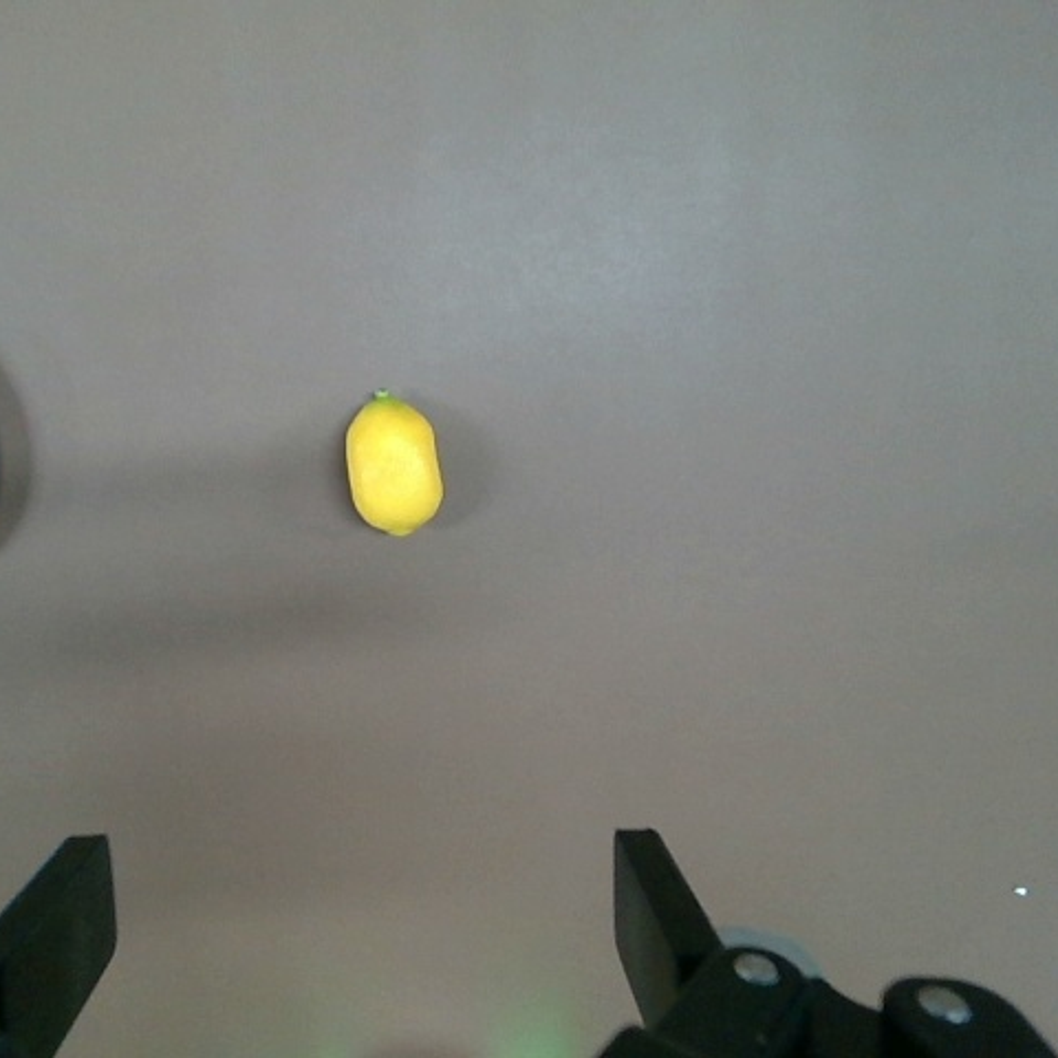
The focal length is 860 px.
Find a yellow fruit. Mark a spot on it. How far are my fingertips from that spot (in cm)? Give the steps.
Where the fingertips would meet: at (365, 843), depth ~ 16.4 cm
Yellow fruit: at (395, 472), depth ~ 52.4 cm
Forward = object depth - fingertip depth = 52.4 - 16.4 = 36.0 cm
Right of the fingertips ~ -0.5 cm
Down from the fingertips ~ -9.6 cm
Total distance = sqrt(forward**2 + right**2 + down**2) = sqrt(36.0**2 + (-0.5)**2 + (-9.6)**2) = 37.3 cm
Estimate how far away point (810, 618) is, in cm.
60.1
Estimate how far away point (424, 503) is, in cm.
53.1
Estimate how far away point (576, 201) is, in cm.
54.1
